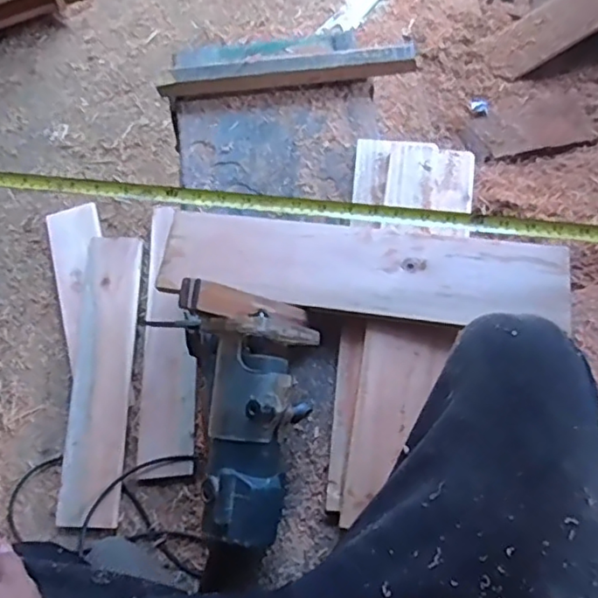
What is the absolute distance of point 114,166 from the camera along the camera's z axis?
4.343 feet

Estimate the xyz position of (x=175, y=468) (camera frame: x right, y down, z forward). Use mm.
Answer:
(-225, 307, 1080)

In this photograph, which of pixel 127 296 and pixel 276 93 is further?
pixel 127 296

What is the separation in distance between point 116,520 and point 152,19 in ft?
3.886

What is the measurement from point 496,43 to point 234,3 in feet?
2.146

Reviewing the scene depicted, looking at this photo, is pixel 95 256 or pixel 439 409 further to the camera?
pixel 95 256

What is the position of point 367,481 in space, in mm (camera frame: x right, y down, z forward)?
(66, 176, 574)

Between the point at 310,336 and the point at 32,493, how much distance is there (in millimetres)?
757

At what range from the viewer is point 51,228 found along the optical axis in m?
1.252

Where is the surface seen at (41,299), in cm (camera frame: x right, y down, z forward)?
(-52.4, 0.1, 121.2)

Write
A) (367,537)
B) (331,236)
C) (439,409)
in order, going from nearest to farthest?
(367,537) < (439,409) < (331,236)

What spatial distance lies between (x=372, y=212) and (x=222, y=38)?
107.4 cm

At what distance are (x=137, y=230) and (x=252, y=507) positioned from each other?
87.2cm

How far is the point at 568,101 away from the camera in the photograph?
1.319 m

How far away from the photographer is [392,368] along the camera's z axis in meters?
0.615

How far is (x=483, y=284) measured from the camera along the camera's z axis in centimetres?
62.4

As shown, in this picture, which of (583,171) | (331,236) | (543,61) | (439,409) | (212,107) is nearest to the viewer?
(439,409)

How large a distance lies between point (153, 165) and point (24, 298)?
39.6 centimetres

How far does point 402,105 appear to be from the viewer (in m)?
1.220

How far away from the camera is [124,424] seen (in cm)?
109.7

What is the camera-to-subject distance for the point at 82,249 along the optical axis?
1224mm

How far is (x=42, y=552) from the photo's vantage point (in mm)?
588
